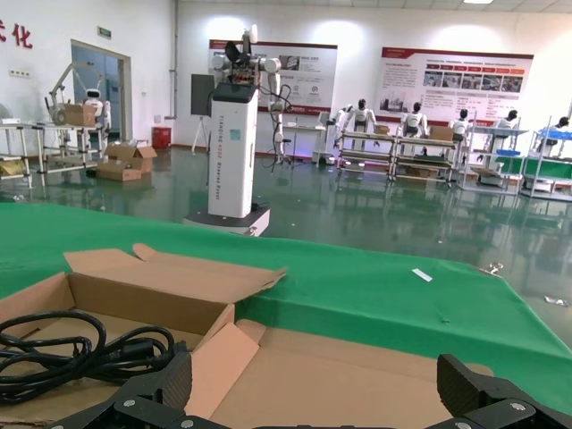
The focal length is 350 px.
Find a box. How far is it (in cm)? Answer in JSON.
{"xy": [440, 133], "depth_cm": 565.6}
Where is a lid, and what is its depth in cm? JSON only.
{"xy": [183, 276], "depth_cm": 56.3}
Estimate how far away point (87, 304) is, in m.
0.489
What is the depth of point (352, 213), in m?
3.879
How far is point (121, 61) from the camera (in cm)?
580.5
